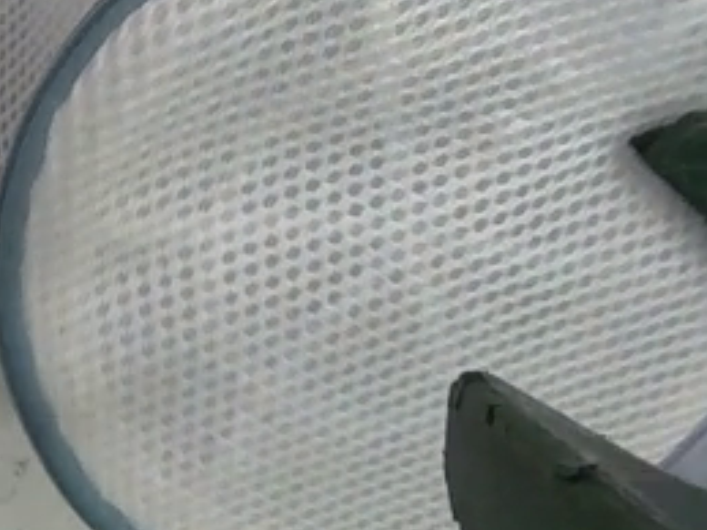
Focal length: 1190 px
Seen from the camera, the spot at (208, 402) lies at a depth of 22.0 cm.
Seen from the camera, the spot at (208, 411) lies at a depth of 22.0 cm.
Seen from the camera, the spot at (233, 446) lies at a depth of 22.6 cm.
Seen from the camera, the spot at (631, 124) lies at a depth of 23.0 cm.
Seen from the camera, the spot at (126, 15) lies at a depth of 18.3 cm.
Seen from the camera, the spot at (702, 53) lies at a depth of 22.5 cm.
